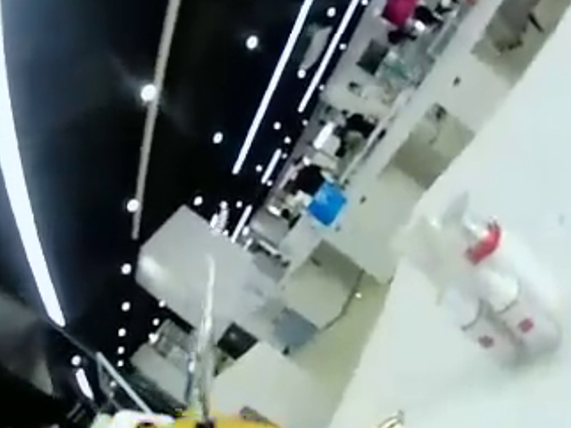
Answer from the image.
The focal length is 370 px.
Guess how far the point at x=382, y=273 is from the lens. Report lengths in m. Approx. 3.092 metres.
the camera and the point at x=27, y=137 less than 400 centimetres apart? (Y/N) Y.
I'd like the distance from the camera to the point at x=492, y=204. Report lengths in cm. Approx. 60.0 centimetres.
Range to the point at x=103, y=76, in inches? Approx. 99.6 inches.
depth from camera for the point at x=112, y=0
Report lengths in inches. Approx. 83.4 inches.
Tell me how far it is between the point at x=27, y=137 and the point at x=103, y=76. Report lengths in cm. Approx. 77.0 centimetres.
